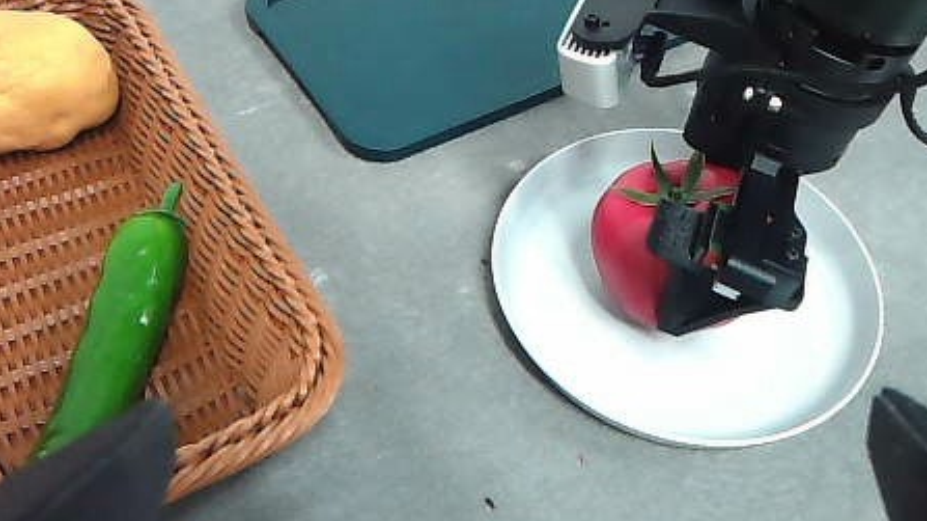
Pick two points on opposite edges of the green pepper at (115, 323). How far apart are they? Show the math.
Real span ≈ 3.0 cm
Endpoints: (87, 313), (161, 340)
Span in pixels = √((161 − 87)² + (340 − 313)²) = 79 px
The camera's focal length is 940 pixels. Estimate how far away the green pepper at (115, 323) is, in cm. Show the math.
Depth = focal length × real span ÷ span in pixels = 940 × 3.0 ÷ 79 = 35.7 cm
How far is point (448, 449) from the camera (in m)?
0.397
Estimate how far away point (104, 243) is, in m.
0.436
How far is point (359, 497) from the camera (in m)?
0.379
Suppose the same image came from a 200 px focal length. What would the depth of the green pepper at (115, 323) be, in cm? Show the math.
Depth = focal length × real span ÷ span in pixels = 200 × 3.0 ÷ 79 = 7.6 cm
